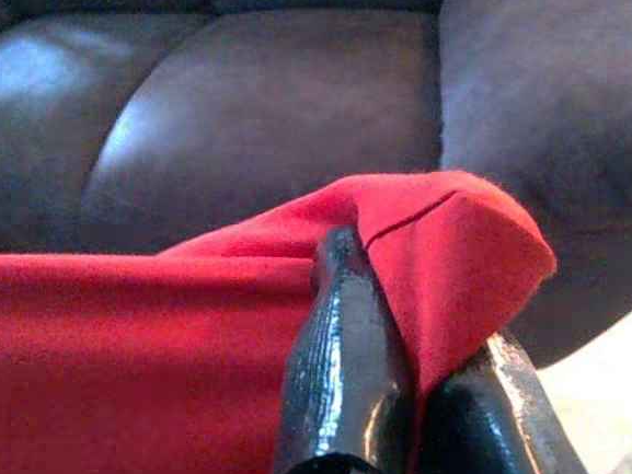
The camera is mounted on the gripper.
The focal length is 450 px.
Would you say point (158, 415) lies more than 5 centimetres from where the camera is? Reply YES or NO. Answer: YES
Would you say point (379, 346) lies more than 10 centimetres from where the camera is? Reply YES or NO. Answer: NO
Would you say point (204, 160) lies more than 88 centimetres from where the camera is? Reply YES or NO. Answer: NO
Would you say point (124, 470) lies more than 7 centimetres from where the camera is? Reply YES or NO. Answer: YES
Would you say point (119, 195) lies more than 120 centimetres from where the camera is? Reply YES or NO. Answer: NO
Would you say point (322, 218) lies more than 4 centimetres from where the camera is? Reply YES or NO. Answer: YES
